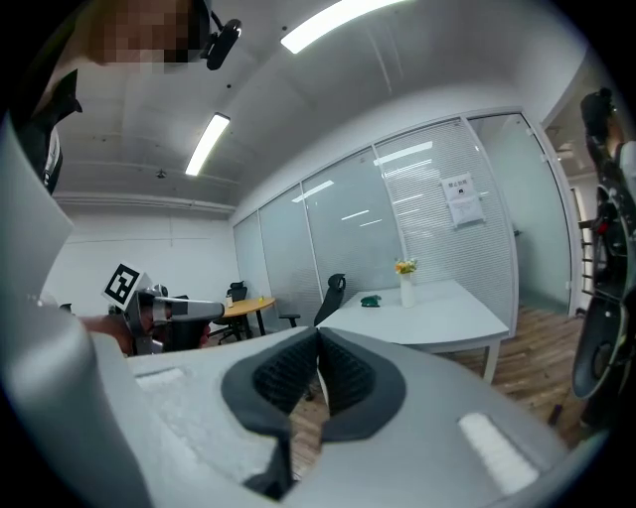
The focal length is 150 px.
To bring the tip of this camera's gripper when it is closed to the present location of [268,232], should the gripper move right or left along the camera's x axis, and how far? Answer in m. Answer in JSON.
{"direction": "left", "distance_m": 0.911}

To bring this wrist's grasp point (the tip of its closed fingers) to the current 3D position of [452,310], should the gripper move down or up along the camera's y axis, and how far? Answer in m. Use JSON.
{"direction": "down", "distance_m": 0.261}

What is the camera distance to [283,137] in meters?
2.294

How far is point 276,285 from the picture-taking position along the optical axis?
8.034 ft

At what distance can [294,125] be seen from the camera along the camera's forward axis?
2.154 m

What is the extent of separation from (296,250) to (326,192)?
0.921 m

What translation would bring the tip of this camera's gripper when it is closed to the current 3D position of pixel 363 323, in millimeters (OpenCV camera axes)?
(262, 371, 733)

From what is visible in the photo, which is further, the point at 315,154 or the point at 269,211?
the point at 269,211

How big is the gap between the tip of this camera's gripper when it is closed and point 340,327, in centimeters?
84.8

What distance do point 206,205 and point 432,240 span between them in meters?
3.551

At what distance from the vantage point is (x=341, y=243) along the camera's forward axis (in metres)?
1.795

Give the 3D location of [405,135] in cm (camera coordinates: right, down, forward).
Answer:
(96.4, -135.9, 128.6)

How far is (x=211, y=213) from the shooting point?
2.871 m

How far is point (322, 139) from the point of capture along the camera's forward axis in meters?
1.882

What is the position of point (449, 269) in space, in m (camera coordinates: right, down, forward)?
(1.250, 0.146, 1.181)

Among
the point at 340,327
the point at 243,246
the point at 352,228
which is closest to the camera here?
the point at 340,327

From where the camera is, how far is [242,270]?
303.5 cm

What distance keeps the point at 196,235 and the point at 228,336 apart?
2.104 m

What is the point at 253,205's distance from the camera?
275.3 cm

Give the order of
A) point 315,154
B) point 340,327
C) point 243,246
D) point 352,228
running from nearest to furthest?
point 340,327 → point 352,228 → point 315,154 → point 243,246

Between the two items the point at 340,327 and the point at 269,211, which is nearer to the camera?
the point at 340,327

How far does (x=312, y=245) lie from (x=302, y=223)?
0.360 meters

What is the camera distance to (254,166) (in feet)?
9.006

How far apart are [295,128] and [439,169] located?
2.359 metres

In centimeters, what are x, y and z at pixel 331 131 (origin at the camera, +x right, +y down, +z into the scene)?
(14.8, -179.5, 179.9)

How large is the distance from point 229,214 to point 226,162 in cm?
123.6

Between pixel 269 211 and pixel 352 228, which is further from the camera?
pixel 269 211
